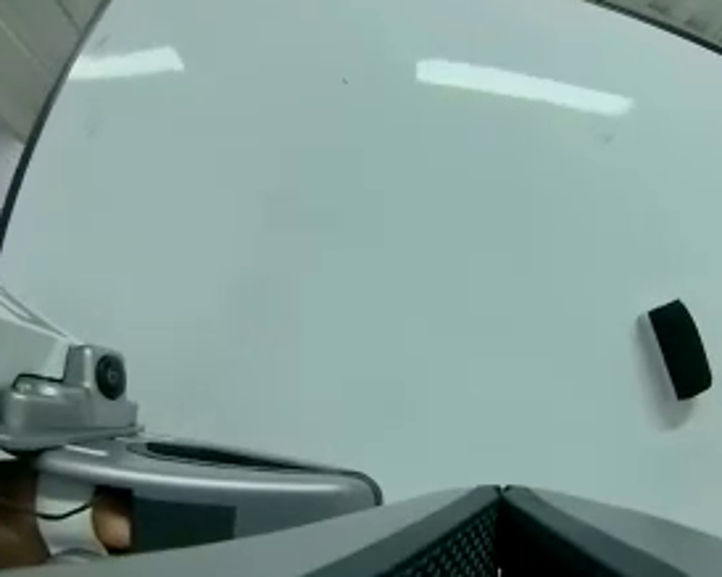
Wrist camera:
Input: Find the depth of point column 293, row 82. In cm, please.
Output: 44.3 centimetres
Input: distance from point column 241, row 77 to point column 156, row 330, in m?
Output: 0.284 metres
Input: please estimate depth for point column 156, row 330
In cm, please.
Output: 40.5 centimetres
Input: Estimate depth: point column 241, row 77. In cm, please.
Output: 45.1 centimetres
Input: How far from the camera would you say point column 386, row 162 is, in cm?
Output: 41.5 centimetres
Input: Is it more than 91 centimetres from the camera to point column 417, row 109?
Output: No
